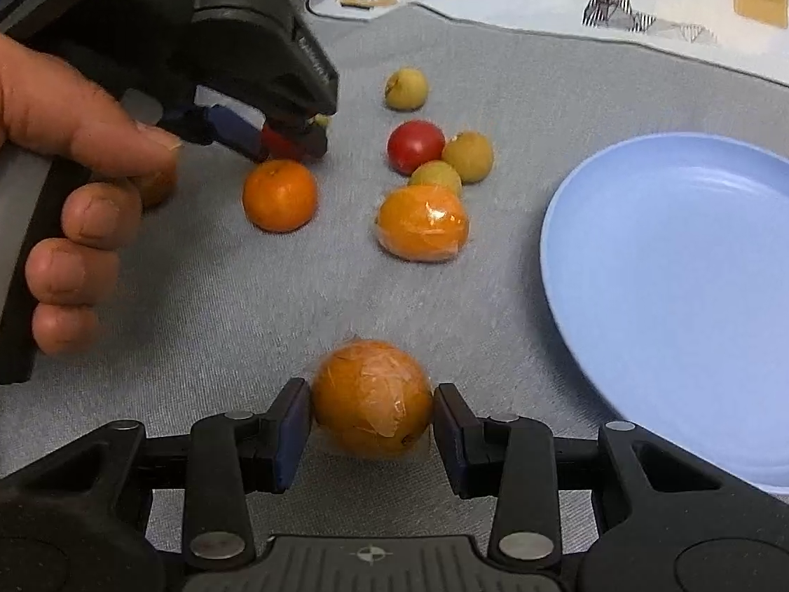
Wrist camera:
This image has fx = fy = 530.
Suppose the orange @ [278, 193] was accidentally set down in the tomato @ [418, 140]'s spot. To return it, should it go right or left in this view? left
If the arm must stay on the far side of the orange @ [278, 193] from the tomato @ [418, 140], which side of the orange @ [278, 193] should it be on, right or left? left
